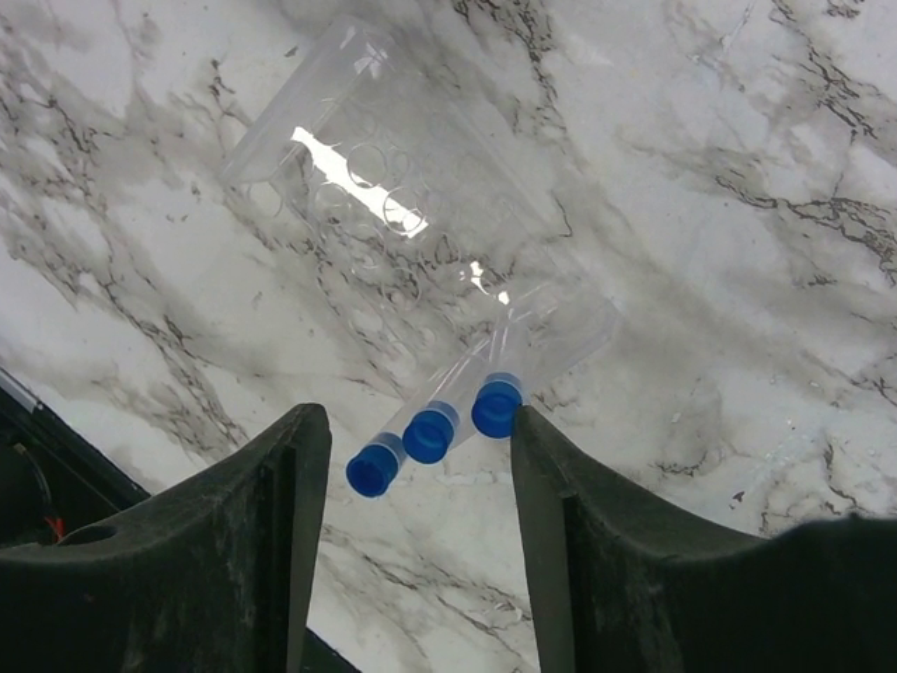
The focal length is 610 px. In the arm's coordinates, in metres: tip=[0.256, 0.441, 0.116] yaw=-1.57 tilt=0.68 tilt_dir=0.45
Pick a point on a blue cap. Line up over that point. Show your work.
Blue cap: at (429, 433)
Where the gripper would land: (509, 325)
Offset right in the image: about -0.003 m
Offset up in the image: about -0.011 m
Image right, in the arm's axes = (cos(yaw), sin(yaw)) = (cos(-1.57), sin(-1.57)) = (0.001, -1.000)
Image up, in the arm's axes = (-sin(yaw), cos(yaw)) = (1.000, 0.001)
Move = offset right * image right + offset up * image up = -0.003 * (0.001, -1.000) + (-0.011) * (1.000, 0.001) = (-0.011, 0.003) m
New position = tip + move = (0.256, 0.441) + (-0.011, 0.003) = (0.245, 0.444) m
Length of the move = sqrt((-0.011)^2 + 0.003^2) = 0.011 m
Lined up before the move (within 0.02 m)? 0.011 < 0.02, so yes
